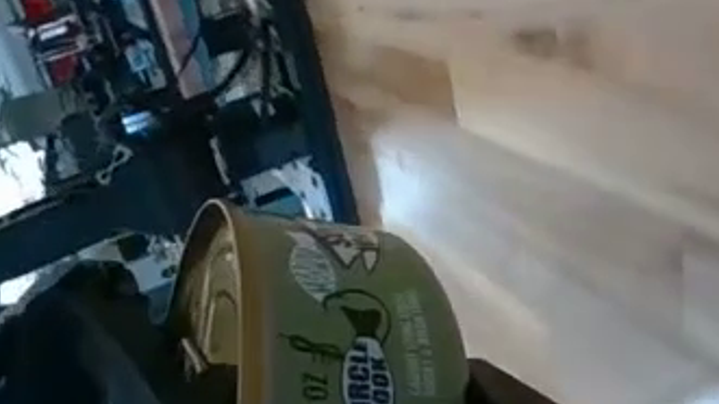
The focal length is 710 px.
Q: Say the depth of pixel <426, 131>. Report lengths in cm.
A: 39.2 centimetres.
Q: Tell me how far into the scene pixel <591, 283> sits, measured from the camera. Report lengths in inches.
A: 11.6 inches.
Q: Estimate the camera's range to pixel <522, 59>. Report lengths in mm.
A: 285 millimetres.
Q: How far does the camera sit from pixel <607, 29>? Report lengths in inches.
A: 9.3 inches.
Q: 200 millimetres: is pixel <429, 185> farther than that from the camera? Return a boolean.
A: True
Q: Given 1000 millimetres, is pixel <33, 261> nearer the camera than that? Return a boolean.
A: True
